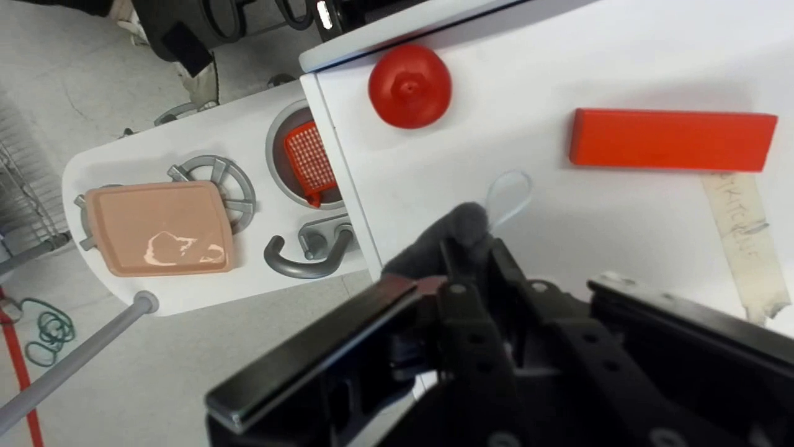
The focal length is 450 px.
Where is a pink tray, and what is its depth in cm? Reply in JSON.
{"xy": [158, 230], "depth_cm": 69.7}
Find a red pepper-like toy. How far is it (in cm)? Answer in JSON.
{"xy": [409, 87], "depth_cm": 20.8}
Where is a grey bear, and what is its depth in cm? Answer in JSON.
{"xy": [428, 251], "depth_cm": 16.8}
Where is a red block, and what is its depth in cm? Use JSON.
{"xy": [673, 139], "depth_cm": 23.0}
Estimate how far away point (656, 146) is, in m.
0.23
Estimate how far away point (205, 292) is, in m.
0.75
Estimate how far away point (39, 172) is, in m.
1.21
